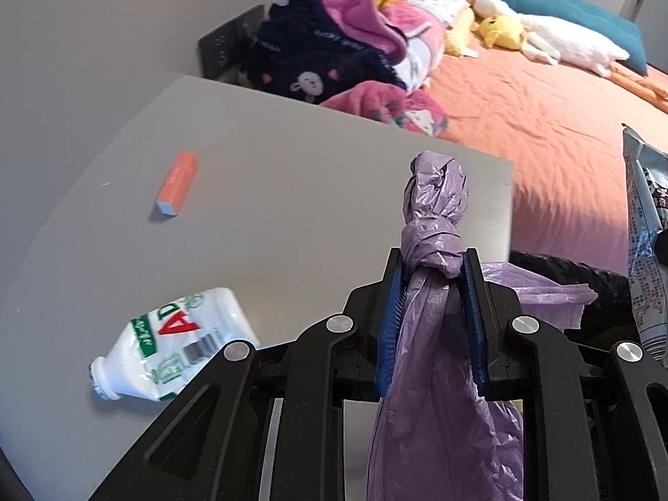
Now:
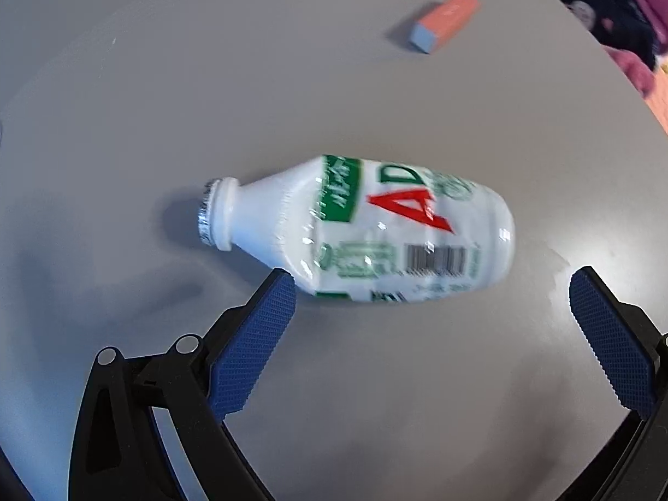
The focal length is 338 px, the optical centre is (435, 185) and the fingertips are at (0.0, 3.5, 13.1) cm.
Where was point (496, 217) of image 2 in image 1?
[220, 306]
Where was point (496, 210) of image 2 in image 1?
[219, 301]
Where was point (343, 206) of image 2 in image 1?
[151, 344]
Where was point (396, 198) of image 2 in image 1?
[169, 325]
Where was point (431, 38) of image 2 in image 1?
[169, 205]
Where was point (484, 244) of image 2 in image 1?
[219, 326]
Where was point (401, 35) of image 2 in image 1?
[156, 213]
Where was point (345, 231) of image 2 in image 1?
[157, 358]
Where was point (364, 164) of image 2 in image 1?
[149, 314]
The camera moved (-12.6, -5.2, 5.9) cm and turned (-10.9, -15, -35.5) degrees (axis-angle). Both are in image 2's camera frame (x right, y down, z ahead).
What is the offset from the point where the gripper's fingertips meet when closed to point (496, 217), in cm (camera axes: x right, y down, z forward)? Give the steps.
In image 1: (220, 306)
Lens distortion: too large to triangulate
Depth by eye ≈ 15.2 cm
Right of the camera = (x - centre x) * depth / focal length = (496 - 435) * 15.2 / 338 = 2.7 cm
Down from the camera = (y - centre y) * depth / focal length = (217 - 185) * 15.2 / 338 = 1.4 cm
From the fingertips = (right, down, depth) - fingertips = (2.7, 1.4, 15.2) - (0.0, 3.5, 13.1) = (2.7, -2.1, 2.1) cm
Between the fingers? no
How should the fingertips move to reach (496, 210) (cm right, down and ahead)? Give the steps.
In image 1: (219, 301)
Lens distortion: too large to triangulate
Depth by eye ≈ 15.3 cm
Right of the camera = (x - centre x) * depth / focal length = (496 - 435) * 15.3 / 338 = 2.8 cm
Down from the camera = (y - centre y) * depth / focal length = (210 - 185) * 15.3 / 338 = 1.1 cm
From the fingertips = (right, down, depth) - fingertips = (2.8, 1.1, 15.3) - (0.0, 3.5, 13.1) = (2.8, -2.4, 2.2) cm
Between the fingers? no
